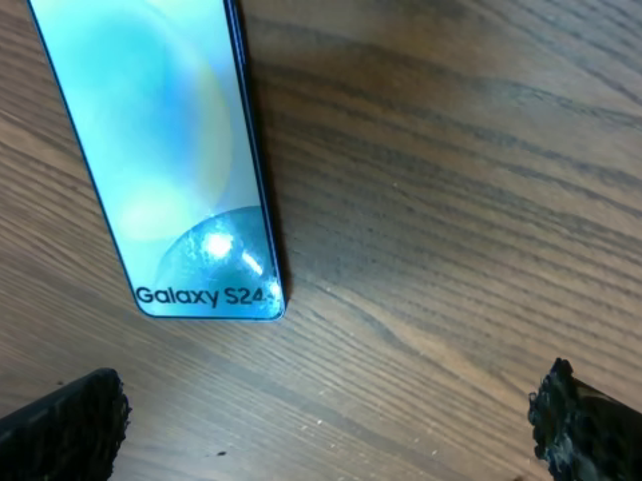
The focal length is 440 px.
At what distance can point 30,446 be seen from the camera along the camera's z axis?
69 mm

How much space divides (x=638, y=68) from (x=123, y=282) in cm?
23.1

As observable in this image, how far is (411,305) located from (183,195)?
10.9 centimetres

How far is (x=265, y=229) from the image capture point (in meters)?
0.180

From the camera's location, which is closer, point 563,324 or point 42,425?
point 42,425

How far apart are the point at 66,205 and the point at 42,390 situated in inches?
5.39

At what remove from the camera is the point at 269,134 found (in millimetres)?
171

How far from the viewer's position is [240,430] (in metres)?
0.254

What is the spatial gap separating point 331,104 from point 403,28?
0.118ft

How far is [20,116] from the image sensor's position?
18.7 cm

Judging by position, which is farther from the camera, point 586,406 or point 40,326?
point 40,326

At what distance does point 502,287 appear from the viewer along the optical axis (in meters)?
0.183

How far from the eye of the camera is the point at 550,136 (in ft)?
0.501

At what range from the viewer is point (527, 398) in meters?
0.208

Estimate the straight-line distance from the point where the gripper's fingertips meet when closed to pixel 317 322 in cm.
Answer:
11.4

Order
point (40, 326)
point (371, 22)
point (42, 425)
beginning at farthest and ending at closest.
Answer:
point (40, 326) → point (371, 22) → point (42, 425)

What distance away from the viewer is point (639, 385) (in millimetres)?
193

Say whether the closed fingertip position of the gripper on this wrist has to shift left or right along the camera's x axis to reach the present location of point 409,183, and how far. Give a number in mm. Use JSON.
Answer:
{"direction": "right", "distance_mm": 32}

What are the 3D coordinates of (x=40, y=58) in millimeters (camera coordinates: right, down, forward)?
(-110, -72, 174)

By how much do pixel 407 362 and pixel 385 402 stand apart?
3.0cm

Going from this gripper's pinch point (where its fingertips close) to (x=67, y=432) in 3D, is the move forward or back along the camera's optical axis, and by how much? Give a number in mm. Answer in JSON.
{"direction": "back", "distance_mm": 18}

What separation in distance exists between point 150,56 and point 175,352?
14.8 centimetres

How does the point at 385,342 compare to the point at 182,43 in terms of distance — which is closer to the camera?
the point at 182,43

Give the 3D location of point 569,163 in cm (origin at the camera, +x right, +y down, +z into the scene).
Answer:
(9.1, -2.8, 15.5)

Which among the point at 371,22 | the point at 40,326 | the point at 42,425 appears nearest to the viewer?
the point at 42,425

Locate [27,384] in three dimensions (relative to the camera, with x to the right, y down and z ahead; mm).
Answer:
(-177, 87, 268)

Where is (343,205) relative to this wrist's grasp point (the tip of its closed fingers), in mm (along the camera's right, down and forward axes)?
(6, -48, 84)
